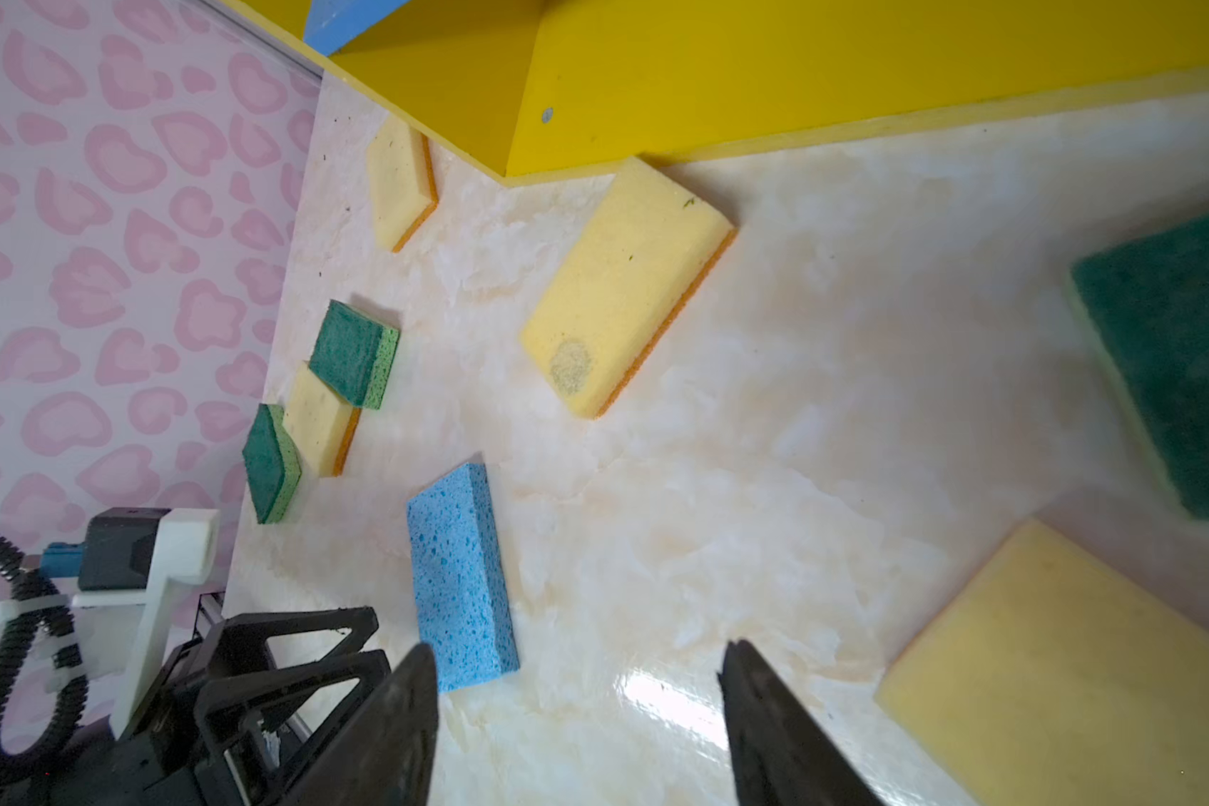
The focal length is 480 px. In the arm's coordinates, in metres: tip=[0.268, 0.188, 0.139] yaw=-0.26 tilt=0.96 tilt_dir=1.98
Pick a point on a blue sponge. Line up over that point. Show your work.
Blue sponge: at (455, 552)
Where the gripper would land: (787, 590)
Error right in the image: about -0.198 m
Error up in the image: about 0.007 m
Image right, in the arm's axes = (cos(yaw), sin(yaw)) = (cos(-0.26), sin(-0.26)) = (0.966, -0.257)
Image up, in the arm's axes = (-sin(yaw), cos(yaw)) = (0.257, 0.966)
Move = error right * image right + error up * image up = -0.198 * (0.966, -0.257) + 0.007 * (0.257, 0.966) = (-0.189, 0.058) m
Goal = tip + move = (0.268, 0.188) + (-0.189, 0.058) = (0.079, 0.246) m
Length of the move = sqrt((-0.189)^2 + 0.058^2) = 0.198 m
Lined up before moving (within 0.02 m)? 0.198 >= 0.02, so no
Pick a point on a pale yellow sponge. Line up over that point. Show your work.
Pale yellow sponge: at (655, 237)
Where the gripper would land: (787, 590)
Error right in the image: about -0.038 m
Error up in the image: about 0.149 m
Image right, in the arm's axes = (cos(yaw), sin(yaw)) = (cos(-0.26), sin(-0.26)) = (0.966, -0.257)
Image up, in the arm's axes = (-sin(yaw), cos(yaw)) = (0.257, 0.966)
Move = error right * image right + error up * image up = -0.038 * (0.966, -0.257) + 0.149 * (0.257, 0.966) = (0.002, 0.154) m
Goal = tip + move = (0.268, 0.188) + (0.002, 0.154) = (0.270, 0.342) m
Length of the move = sqrt(0.002^2 + 0.154^2) = 0.154 m
Lined up before moving (within 0.02 m)? 0.154 >= 0.02, so no
